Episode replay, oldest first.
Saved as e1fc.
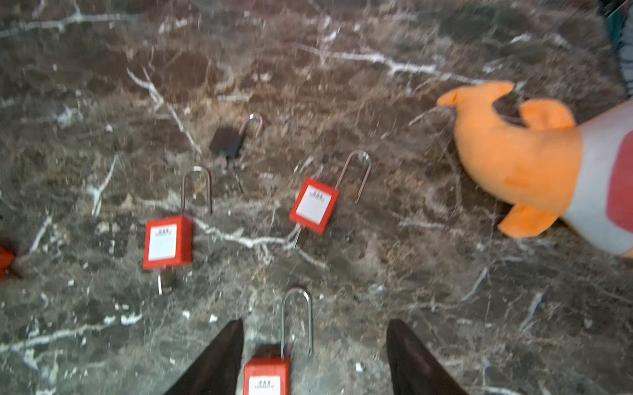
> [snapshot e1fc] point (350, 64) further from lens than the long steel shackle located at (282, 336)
yes
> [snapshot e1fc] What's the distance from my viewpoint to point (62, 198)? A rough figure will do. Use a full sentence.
Relative to the camera, point (62, 198) sits at a depth of 26 centimeters.
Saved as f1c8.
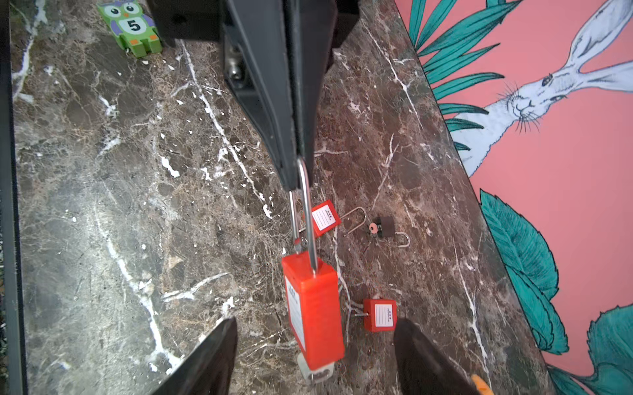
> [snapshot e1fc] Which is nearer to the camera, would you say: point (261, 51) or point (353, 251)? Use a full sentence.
Of point (261, 51) and point (353, 251), the shallower in depth is point (353, 251).
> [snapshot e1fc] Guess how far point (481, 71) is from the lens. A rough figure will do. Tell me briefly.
The photo places point (481, 71) at a depth of 29 centimeters.
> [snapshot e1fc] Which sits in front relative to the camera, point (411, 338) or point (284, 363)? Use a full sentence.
Point (411, 338) and point (284, 363) differ in depth, and the closer of them is point (411, 338).
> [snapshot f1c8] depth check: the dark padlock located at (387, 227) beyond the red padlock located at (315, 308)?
yes
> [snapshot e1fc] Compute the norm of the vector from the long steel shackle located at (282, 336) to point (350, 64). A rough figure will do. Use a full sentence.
Going straight from the long steel shackle located at (282, 336) to point (350, 64) covers 32 centimeters.
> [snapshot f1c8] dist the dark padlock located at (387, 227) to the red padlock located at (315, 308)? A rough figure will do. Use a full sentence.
The distance of the dark padlock located at (387, 227) from the red padlock located at (315, 308) is about 29 centimeters.
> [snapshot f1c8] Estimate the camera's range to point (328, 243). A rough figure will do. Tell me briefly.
The camera is separated from point (328, 243) by 34 centimeters.
